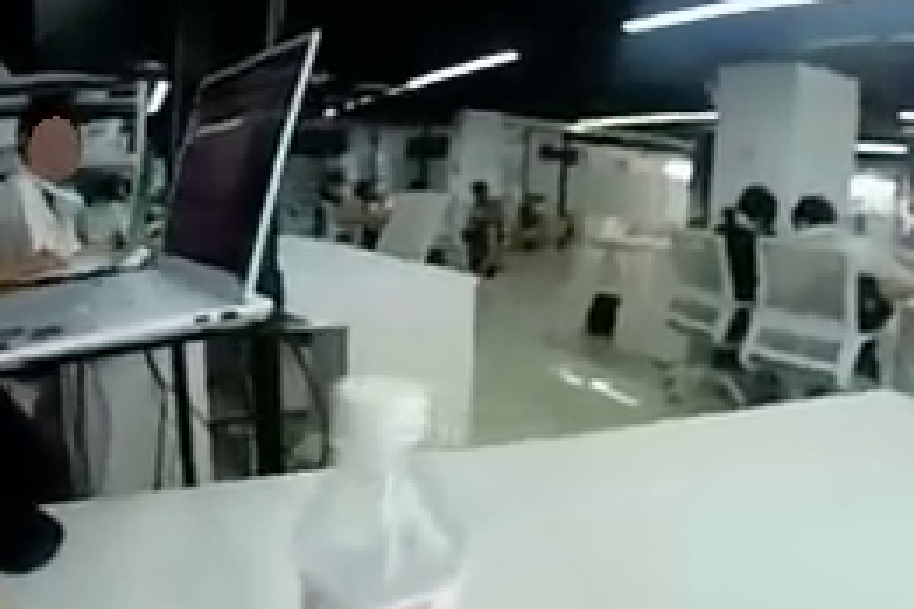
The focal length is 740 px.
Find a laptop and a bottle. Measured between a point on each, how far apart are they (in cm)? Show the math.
Laptop: at (274, 78), depth ≈ 62.3 cm
Bottle: at (376, 540), depth ≈ 24.1 cm
Offset across the image ≈ 38.7 cm
Depth offset = 62.3 − 24.1 = 38.2 cm
Total distance = √(offset across the image² + depth offset²) = √(38.7² + 38.2²) = 54.4 cm
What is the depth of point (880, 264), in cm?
257.5
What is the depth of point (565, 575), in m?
0.49
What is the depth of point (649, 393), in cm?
378.8
